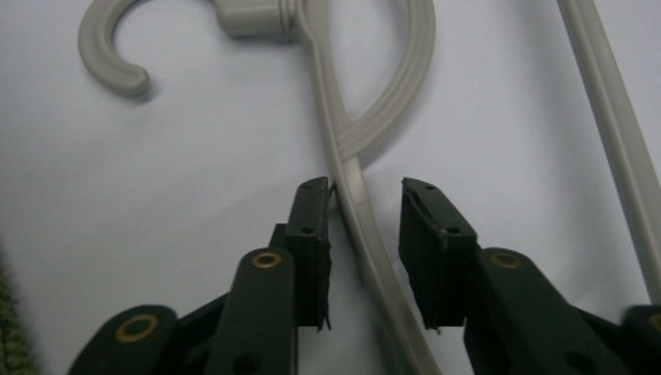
### The spot at pixel x=428, y=300 is how far from the spot at pixel x=86, y=289? Answer in inches.
3.9 inches.

### What distance separates the spot at pixel x=296, y=238 from the camera? Answer in inches.
2.7 inches.

### am i right that the spot at pixel x=86, y=289 is further from camera than the spot at pixel x=428, y=300
(Y/N)
Y.

### please estimate depth for the spot at pixel x=60, y=328
Answer in inches.
3.9 inches.

### is the camera less than 2 inches away from the spot at pixel x=605, y=308
(Y/N)
N.

### What distance separates the spot at pixel x=518, y=88 from the camera? Answer in inches.
5.2 inches.

### Distance of the spot at pixel x=425, y=339 from the lens? Answer in inches.
3.4 inches.

